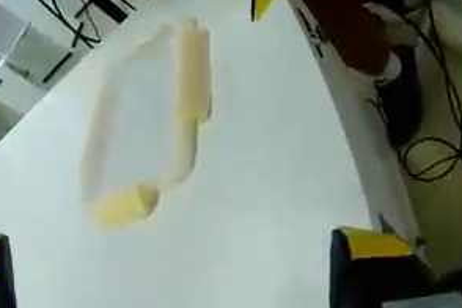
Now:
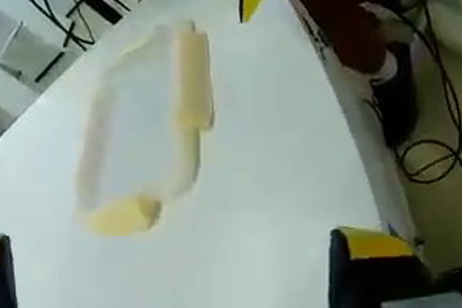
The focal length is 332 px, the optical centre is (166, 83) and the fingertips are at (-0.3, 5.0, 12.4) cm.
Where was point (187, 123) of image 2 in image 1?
[186, 114]
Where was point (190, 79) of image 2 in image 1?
[190, 72]
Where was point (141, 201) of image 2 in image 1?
[141, 191]
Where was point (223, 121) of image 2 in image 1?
[221, 113]
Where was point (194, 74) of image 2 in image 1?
[193, 68]
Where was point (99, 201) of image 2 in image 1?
[101, 193]
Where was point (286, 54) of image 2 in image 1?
[282, 49]
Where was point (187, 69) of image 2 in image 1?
[187, 63]
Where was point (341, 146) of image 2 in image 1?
[337, 145]
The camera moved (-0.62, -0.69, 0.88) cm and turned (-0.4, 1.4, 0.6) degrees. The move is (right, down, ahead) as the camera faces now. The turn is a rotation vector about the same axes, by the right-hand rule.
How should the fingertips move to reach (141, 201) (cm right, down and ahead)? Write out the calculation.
Match in image 1: (141, 191)
Lens distortion: too large to triangulate
Depth by eye ≈ 23.6 cm
Right of the camera ≈ -1.8 cm
Down from the camera ≈ 8.8 cm
From the fingertips = (right, down, depth) − fingertips = (-1.8, 8.8, 23.6) − (-0.3, 5.0, 12.4) = (-1.5, 3.8, 11.2) cm
Between the fingers? no
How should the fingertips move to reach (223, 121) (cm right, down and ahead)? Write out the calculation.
Match in image 1: (221, 113)
Lens distortion: small
Corrected for the turn = (221, 113) rotated by (0.4, -1.4, -0.6) degrees = (213, 110)
Parallax in y = 110 − 121 = -11 px
Pixels from centre = 110 − 83 = 27 px
Depth = (focal length × move down − pixels from centre × move ahead) ÷ parallax = (332 × (-0.69) − 27 × 0.88) ÷ (-11) = (-229.08 − 23.76) ÷ (-11) = -252.84 ÷ (-11) = 23.0 cm
Right of the camera ≈ 4.1 cm
Down from the camera ≈ 2.7 cm
From the fingertips = (right, down, depth) − fingertips = (4.1, 2.7, 23.0) − (-0.3, 5.0, 12.4) = (4.4, -2.3, 10.6) cm
Between the fingers? no
